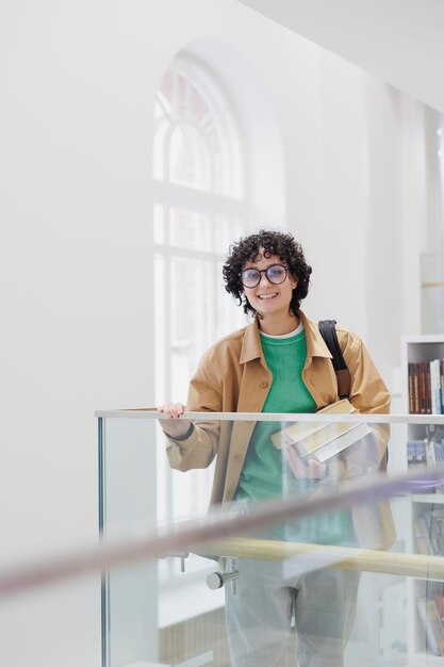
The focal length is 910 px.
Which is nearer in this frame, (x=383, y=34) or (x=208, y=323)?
(x=383, y=34)

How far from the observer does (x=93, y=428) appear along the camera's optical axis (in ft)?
14.6

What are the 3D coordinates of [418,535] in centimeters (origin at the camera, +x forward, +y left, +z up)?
(222, -48, -49)

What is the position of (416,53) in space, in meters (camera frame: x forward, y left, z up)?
(3.63, -0.77, 1.11)

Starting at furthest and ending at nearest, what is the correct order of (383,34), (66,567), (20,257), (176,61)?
(176,61)
(20,257)
(383,34)
(66,567)

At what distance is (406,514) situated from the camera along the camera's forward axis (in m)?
2.17

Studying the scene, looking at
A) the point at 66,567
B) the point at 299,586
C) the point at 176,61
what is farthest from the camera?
the point at 176,61

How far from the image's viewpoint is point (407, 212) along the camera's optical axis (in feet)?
21.5

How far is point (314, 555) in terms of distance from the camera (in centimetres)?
224

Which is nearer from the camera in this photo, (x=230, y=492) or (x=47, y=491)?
(x=230, y=492)

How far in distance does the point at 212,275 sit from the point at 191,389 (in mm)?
3353

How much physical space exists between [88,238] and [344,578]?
2.65m

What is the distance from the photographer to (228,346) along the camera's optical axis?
2.55 meters

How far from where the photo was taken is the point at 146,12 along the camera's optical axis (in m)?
4.94

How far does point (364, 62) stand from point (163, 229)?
2.08 metres

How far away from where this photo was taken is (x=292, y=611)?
91.5 inches

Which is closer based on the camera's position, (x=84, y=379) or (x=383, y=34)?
(x=383, y=34)

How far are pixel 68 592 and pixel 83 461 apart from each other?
371 centimetres

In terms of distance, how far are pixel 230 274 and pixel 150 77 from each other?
260 cm

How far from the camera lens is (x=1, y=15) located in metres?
4.07

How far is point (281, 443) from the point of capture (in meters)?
2.39

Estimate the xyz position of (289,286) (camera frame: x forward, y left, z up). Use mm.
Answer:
(2607, -191, 135)

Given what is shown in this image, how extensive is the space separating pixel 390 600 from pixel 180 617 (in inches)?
23.1
